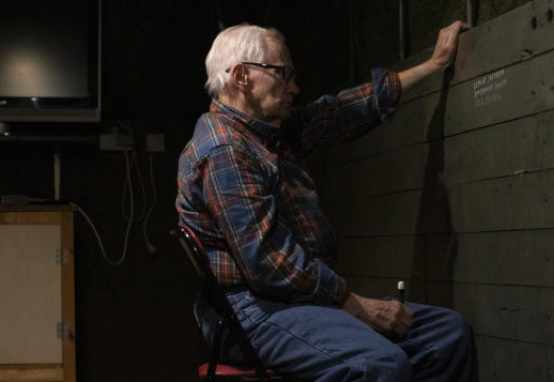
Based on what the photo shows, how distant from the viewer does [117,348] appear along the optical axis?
17.3 feet

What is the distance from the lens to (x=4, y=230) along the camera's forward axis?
4700mm

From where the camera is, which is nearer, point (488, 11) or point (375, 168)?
point (488, 11)

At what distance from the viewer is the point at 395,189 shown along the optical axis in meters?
3.45

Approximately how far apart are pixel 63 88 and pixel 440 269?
261 cm

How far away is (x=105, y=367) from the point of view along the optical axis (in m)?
5.27

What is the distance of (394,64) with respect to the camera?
3661mm

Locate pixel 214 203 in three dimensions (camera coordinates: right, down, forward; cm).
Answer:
(-15, 3, 265)

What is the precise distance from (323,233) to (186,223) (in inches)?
14.2

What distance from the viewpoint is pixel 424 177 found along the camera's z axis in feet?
10.5

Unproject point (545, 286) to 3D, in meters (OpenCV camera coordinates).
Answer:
(0.62, 0.22, 2.47)

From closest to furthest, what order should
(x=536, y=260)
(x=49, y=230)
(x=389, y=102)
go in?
(x=536, y=260) < (x=389, y=102) < (x=49, y=230)

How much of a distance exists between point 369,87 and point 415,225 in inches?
17.9

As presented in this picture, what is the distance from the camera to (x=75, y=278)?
17.0 ft

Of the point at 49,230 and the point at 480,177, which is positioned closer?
the point at 480,177

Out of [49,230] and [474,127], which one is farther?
[49,230]

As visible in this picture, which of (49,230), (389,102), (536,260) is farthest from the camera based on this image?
(49,230)

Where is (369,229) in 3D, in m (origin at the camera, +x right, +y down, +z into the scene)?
(0.32, 0.13, 3.72)

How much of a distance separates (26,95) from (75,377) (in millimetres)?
1327

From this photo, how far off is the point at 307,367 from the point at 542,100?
2.74 feet

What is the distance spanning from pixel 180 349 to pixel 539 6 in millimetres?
3233

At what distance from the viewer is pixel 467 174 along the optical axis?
2886 millimetres

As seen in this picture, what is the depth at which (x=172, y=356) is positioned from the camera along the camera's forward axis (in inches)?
208
